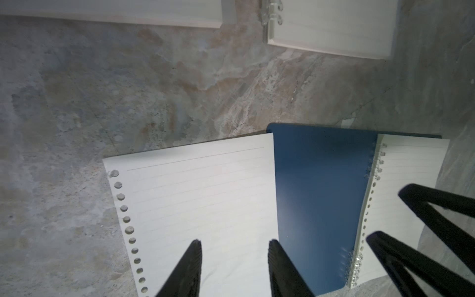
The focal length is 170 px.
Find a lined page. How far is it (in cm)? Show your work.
Position in the image: (198, 191)
Opposite edges: (122, 234), (276, 213)
Apparent size = √((276 − 122)² + (234 − 213)²) = 155 px
True size ≈ 15.0 cm
Depth = focal length × true size ÷ apparent size = 170 × 15.0 ÷ 155 = 16.5 cm
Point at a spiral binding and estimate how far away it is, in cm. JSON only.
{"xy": [375, 169], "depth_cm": 21.9}
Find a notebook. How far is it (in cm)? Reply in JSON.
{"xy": [339, 27], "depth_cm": 16.1}
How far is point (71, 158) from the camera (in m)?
0.125
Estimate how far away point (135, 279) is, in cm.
15.7
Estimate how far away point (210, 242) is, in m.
0.170
